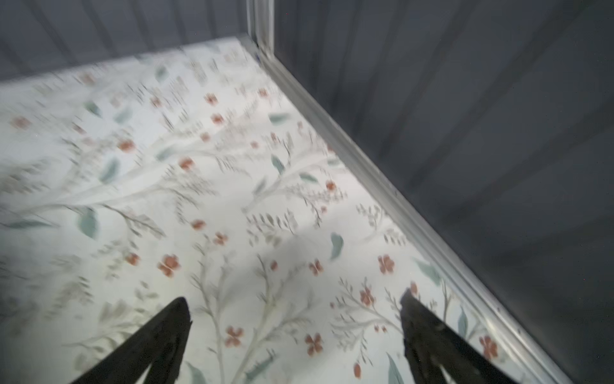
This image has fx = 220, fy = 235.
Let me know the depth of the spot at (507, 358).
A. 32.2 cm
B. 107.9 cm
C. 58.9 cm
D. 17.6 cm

D. 17.6 cm

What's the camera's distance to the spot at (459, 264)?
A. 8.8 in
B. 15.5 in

A. 8.8 in

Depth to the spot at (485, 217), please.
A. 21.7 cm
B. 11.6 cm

A. 21.7 cm

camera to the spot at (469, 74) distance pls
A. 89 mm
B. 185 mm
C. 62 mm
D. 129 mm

B. 185 mm

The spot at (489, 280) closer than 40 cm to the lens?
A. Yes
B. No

A. Yes

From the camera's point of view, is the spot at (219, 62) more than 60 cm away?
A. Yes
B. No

B. No

